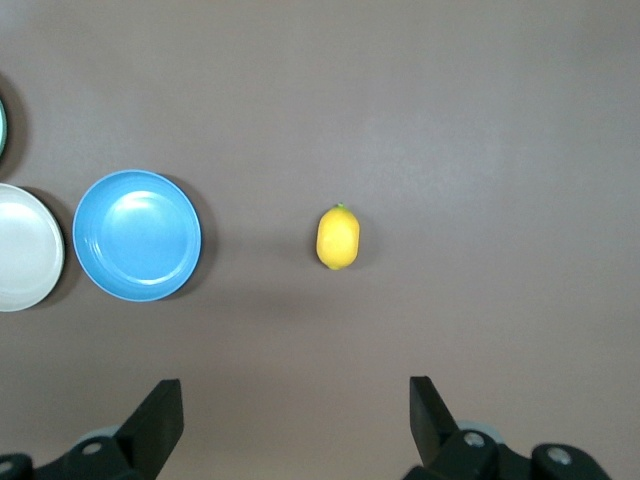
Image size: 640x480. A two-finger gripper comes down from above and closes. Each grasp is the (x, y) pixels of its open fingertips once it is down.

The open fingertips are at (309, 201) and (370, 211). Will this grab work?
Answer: No

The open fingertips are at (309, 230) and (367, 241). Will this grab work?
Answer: Yes

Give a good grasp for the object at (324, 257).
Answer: [[311, 233], [365, 239]]

